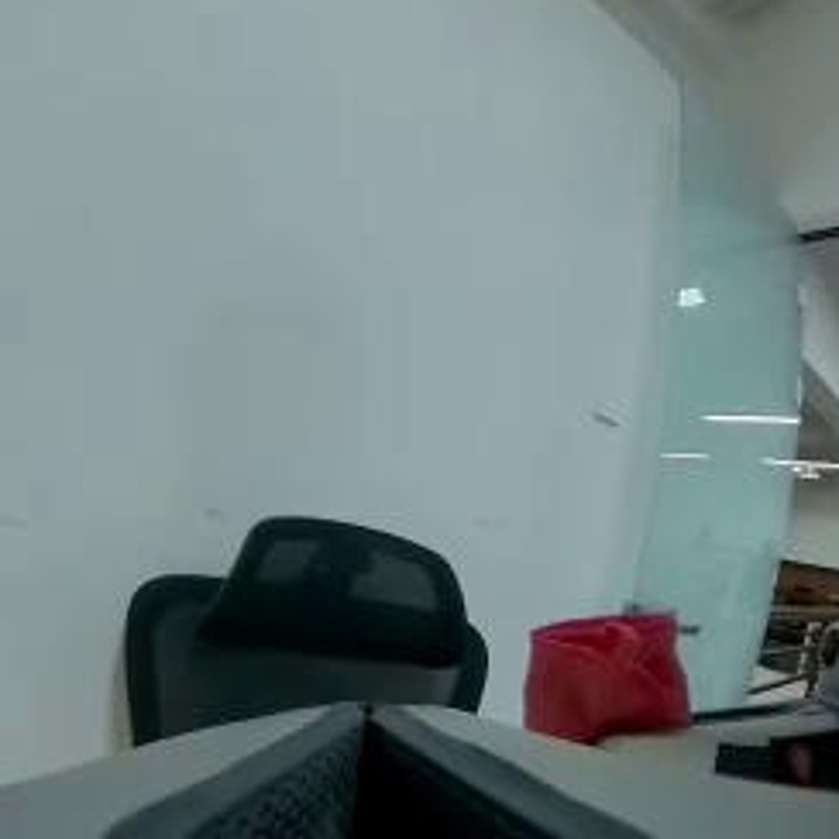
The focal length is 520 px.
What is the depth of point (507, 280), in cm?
94.1
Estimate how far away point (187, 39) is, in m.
0.661
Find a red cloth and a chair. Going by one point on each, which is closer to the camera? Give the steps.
Red cloth: at (606, 679), depth ≈ 18.6 cm
Chair: at (293, 644), depth ≈ 65.0 cm
Comparison: 18.6 < 65.0
Closer to the camera: red cloth
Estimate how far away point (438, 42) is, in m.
0.863
